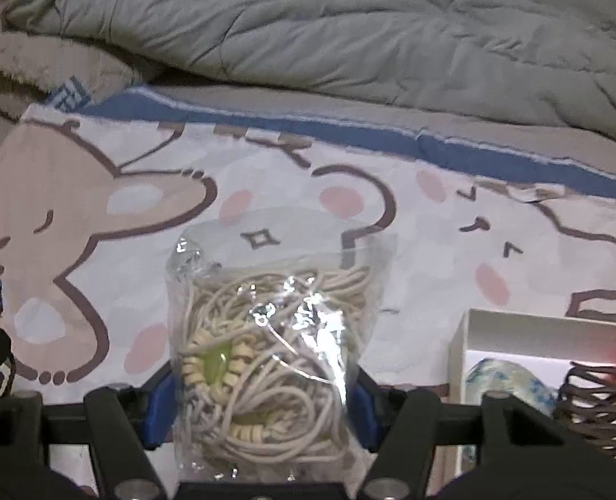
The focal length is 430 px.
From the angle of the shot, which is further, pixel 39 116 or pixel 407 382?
pixel 39 116

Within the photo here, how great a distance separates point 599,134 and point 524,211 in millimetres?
332

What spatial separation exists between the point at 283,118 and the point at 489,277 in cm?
32.7

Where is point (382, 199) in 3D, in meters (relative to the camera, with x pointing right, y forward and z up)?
(0.075, 0.424, 0.051)

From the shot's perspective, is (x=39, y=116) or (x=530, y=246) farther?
(x=39, y=116)

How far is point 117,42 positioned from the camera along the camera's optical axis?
0.574 metres

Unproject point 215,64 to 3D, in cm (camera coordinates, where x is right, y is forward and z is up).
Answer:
(-13.7, 60.3, 28.8)

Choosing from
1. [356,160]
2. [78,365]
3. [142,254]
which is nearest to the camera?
[78,365]

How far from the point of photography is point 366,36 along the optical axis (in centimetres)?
57.0

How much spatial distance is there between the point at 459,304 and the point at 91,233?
0.350m

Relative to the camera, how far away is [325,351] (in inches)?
4.66

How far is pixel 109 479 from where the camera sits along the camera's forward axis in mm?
53

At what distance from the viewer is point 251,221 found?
0.398 m

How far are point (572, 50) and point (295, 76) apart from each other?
466 millimetres

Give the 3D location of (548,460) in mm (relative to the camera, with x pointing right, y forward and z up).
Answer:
(42, 58, -35)

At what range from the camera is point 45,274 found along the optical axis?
0.352 meters

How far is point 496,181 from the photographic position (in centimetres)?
45.7

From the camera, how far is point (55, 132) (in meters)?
0.478

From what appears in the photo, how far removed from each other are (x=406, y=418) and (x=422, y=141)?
1.580 ft

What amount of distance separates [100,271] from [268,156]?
0.710 feet

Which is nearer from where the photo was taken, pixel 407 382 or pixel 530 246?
pixel 407 382

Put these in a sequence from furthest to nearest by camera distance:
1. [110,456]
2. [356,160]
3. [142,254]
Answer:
[356,160], [142,254], [110,456]

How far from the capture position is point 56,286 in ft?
1.122
